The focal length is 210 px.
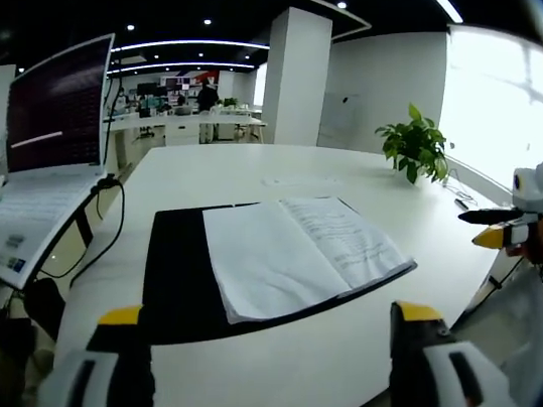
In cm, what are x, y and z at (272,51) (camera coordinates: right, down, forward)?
(1.9, -238.4, 271.2)

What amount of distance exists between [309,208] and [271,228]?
0.432ft

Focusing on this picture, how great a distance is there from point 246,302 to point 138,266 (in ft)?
0.617

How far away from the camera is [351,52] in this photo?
2.947m

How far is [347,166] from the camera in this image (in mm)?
973

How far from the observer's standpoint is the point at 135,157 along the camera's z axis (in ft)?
10.652

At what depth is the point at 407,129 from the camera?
0.816 meters

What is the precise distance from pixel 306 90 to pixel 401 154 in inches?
93.45

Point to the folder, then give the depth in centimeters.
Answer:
(172, 272), 29.1 centimeters

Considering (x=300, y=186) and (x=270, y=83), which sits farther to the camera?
(x=270, y=83)

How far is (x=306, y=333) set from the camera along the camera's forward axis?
227 millimetres

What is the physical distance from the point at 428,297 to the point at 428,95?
2.807m

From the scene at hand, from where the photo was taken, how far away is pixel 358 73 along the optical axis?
2896 millimetres

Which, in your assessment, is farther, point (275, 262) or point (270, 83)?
point (270, 83)

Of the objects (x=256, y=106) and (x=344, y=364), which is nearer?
(x=344, y=364)

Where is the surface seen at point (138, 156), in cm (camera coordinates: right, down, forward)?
(-246.1, -88.9, 331.4)

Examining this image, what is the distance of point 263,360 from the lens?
0.624 ft

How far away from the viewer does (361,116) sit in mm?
2971
